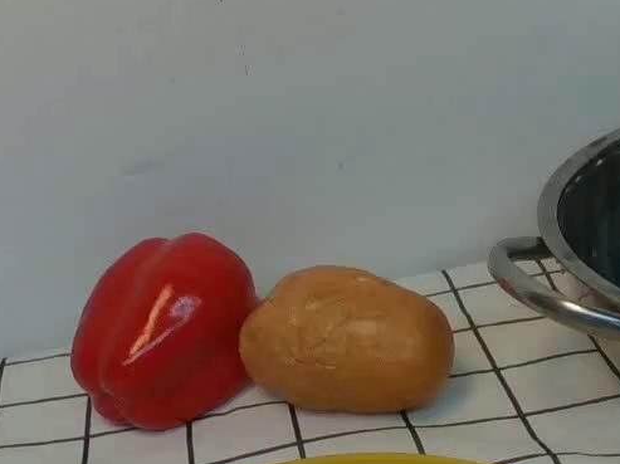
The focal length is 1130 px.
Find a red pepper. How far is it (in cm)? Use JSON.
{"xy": [160, 371], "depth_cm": 48.9}
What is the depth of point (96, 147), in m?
0.556
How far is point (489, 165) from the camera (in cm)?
59.0
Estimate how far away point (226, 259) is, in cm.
51.0
